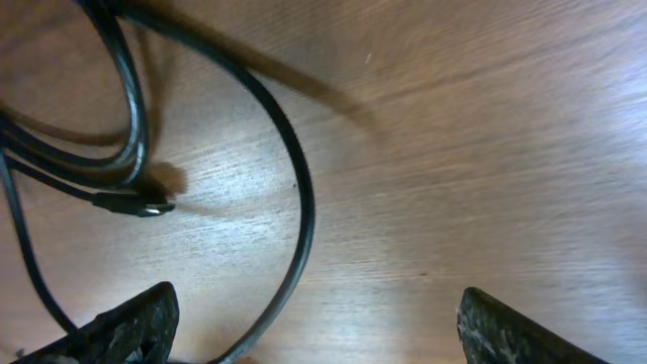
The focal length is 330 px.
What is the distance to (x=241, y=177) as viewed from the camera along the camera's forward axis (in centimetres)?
16.4

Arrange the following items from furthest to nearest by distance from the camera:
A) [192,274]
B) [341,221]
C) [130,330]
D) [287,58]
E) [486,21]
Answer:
[192,274] > [341,221] > [287,58] > [486,21] > [130,330]

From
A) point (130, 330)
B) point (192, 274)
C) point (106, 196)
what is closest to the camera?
point (130, 330)

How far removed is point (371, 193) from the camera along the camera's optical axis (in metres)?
0.15

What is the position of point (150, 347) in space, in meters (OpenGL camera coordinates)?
(-0.043, -0.041, -0.081)

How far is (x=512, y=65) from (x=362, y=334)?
0.647 feet

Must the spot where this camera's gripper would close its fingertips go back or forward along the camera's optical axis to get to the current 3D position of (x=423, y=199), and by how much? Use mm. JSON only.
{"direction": "forward", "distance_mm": 48}

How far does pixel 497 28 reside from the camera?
0.315 feet

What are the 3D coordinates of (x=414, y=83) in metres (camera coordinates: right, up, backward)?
(0.032, 0.034, -0.113)

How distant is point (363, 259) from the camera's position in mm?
179

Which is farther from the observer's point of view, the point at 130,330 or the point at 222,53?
the point at 222,53

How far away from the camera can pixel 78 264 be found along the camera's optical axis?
0.29 metres

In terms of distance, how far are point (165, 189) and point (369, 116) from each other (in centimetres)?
12.7

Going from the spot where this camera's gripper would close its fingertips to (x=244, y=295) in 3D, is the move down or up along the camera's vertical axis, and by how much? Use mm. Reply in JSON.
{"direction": "down", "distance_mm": 50}

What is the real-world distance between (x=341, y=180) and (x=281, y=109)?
41mm

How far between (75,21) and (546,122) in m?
0.18

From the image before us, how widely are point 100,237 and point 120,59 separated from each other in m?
0.17

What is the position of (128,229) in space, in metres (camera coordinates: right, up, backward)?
(-0.132, -0.033, -0.225)

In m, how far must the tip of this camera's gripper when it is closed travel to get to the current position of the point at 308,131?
0.07

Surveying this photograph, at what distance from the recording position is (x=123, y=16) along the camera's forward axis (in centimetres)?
12.5

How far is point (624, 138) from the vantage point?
0.11 metres

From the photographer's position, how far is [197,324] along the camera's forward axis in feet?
0.99

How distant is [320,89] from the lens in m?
0.12

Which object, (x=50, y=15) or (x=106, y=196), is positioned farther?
(x=106, y=196)

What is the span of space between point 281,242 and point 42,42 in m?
0.15

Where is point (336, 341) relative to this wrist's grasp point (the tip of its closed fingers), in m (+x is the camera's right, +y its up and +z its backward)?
(0.012, -0.087, -0.154)

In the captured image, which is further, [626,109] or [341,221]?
[341,221]
